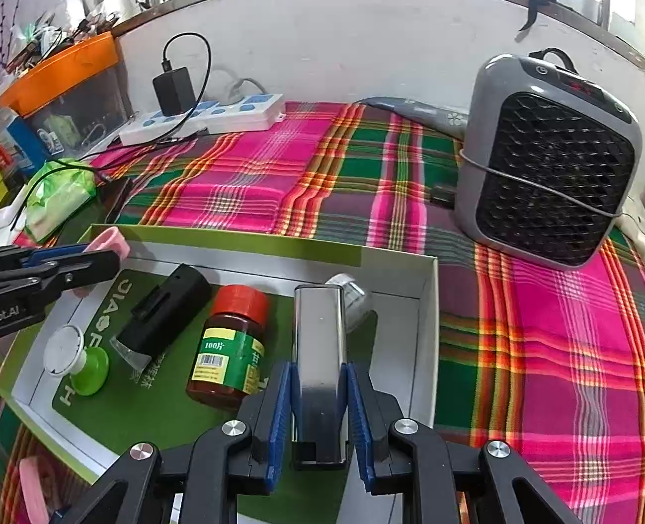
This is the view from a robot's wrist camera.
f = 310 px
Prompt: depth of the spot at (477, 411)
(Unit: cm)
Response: Estimated at 12.3 cm.

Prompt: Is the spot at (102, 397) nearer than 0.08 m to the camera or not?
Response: No

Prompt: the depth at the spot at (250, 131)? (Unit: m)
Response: Maybe 0.344 m.

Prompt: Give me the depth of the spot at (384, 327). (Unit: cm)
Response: Approximately 15.7 cm.

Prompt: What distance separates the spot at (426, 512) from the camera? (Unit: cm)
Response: Somewhere near 4.4 cm.

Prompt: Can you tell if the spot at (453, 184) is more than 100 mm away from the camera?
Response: Yes

